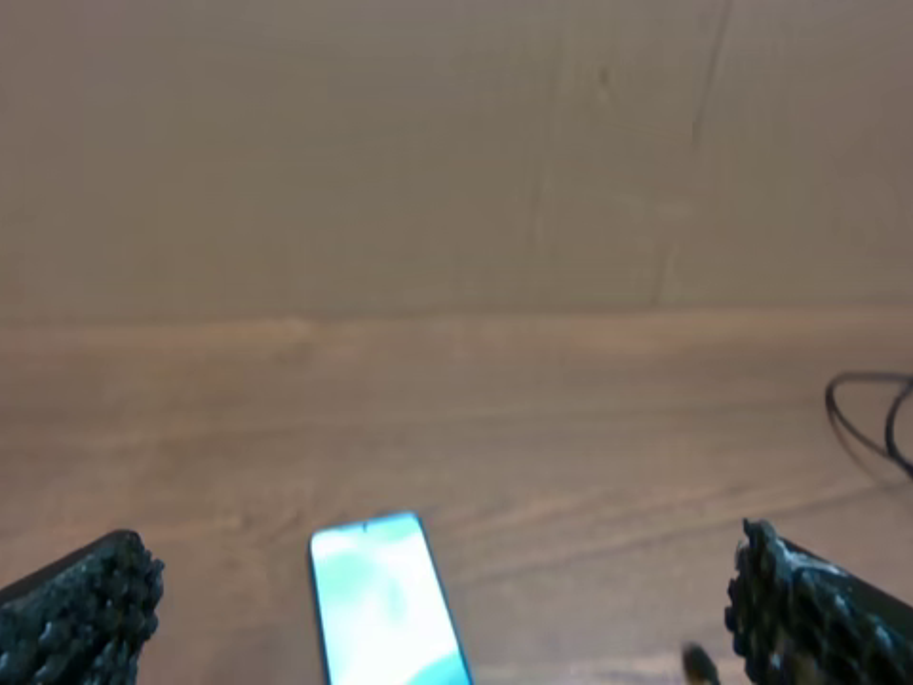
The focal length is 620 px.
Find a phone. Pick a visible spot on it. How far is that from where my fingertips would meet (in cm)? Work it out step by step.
Where the fingertips would meet: at (444, 562), depth ≈ 9.5 cm
Phone: at (392, 645), depth ≈ 34.6 cm
Forward = object depth - fingertip depth = 34.6 - 9.5 = 25.1 cm
Right of the fingertips ≈ -3.2 cm
Down from the fingertips ≈ 13.6 cm
Distance = √(forward² + right² + down²) = √(25.1² + (-3.2)² + 13.6²) = 28.7 cm
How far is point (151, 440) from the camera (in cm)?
48.1
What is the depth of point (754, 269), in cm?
66.7
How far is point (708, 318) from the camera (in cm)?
65.9
